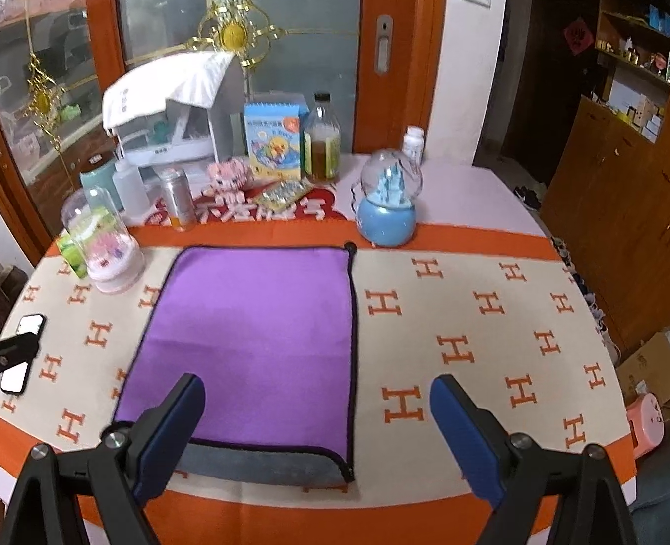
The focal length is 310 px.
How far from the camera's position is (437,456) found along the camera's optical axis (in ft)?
0.914

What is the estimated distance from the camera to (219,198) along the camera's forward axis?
572 millimetres

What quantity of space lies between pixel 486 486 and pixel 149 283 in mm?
502

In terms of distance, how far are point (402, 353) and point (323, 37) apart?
0.696m

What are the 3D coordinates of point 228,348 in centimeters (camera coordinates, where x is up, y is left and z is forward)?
(-9.4, 13.3, 35.6)

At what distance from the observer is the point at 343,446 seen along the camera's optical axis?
0.929 feet

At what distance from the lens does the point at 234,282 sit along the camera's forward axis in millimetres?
428

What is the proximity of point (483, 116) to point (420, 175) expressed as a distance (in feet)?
1.547

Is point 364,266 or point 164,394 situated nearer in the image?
point 164,394

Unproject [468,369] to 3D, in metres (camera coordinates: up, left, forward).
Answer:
(-0.124, -0.176, 0.356)

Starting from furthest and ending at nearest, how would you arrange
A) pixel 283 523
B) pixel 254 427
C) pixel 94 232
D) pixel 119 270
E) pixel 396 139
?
pixel 396 139 > pixel 119 270 > pixel 94 232 > pixel 254 427 > pixel 283 523

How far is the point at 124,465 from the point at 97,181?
2.187ft

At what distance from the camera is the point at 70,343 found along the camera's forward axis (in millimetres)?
332

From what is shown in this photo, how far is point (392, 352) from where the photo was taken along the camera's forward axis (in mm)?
371

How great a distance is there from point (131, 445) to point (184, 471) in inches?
10.08

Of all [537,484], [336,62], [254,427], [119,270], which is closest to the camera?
[537,484]

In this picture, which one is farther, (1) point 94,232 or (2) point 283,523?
(1) point 94,232

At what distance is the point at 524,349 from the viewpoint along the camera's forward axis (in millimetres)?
377

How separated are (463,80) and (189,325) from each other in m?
0.808

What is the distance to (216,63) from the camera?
48.9 cm

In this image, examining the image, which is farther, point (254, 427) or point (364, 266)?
point (364, 266)

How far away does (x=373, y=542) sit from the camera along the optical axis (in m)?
0.212

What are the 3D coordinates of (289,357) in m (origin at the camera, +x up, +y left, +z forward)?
(-0.102, 0.054, 0.354)
